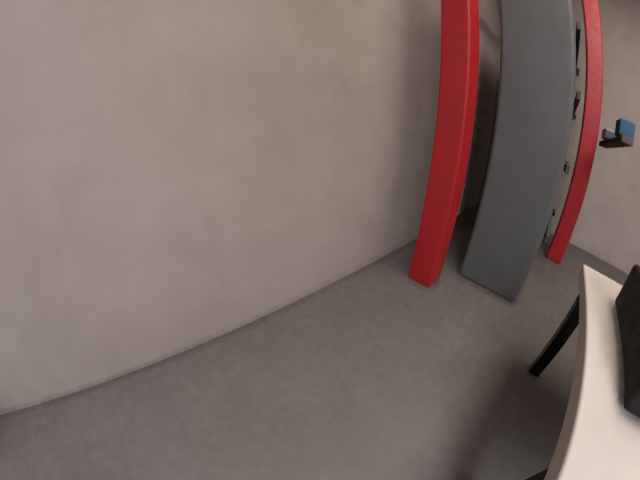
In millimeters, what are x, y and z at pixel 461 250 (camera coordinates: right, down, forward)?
(1281, 95, 2130)

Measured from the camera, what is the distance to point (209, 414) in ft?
2.795

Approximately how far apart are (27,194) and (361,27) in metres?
1.633

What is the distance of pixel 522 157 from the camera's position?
46.67 inches

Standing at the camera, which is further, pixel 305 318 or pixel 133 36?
pixel 305 318

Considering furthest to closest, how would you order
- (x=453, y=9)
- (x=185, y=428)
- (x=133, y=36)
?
(x=453, y=9) → (x=185, y=428) → (x=133, y=36)

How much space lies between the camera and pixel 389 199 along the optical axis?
5.796ft

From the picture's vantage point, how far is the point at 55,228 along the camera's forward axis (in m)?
0.573

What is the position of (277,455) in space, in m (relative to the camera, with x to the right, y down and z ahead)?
(-0.158, 0.801, 0.732)

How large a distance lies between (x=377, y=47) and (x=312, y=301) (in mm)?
1537

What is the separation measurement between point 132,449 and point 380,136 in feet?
6.659

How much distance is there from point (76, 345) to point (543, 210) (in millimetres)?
2532

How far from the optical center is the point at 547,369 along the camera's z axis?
0.947 metres

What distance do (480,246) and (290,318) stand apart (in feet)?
4.437

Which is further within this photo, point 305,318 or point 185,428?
point 305,318

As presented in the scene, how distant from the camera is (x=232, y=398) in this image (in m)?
0.939

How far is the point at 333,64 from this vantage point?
3.450ft

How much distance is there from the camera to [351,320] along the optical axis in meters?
1.405

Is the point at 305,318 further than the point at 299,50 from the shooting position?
Yes

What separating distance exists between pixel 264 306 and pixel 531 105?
195.1 cm

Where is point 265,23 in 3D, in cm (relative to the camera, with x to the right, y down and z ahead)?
(-21.6, -85.9, 77.2)

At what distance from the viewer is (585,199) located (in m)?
2.052

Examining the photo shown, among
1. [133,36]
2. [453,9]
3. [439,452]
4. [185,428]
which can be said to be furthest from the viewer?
[453,9]
